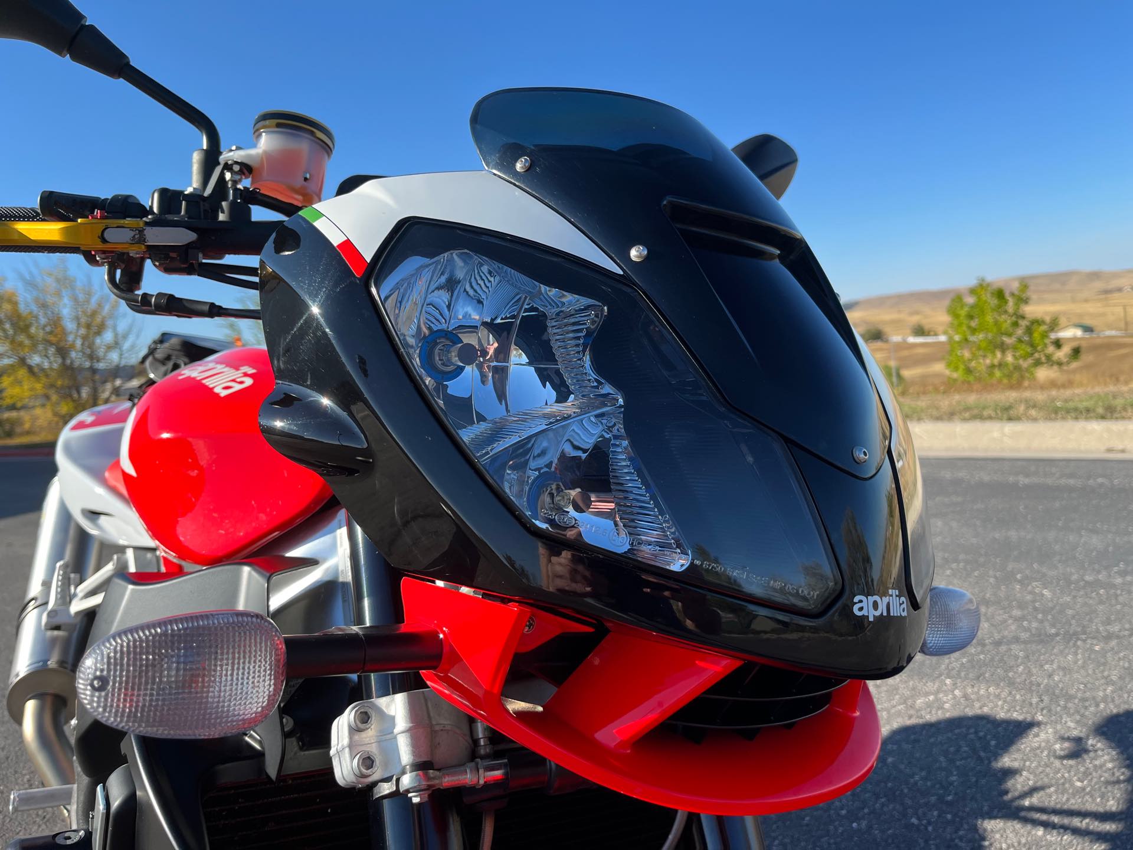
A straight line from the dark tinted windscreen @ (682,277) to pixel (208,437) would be 17.5 inches long.
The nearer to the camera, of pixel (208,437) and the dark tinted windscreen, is the dark tinted windscreen.
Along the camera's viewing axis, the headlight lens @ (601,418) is 22.1 inches out.
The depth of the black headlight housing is 21.8 inches.
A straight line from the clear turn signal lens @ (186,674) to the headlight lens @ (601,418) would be 9.1 inches long.
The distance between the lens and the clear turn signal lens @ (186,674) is 21.3 inches.
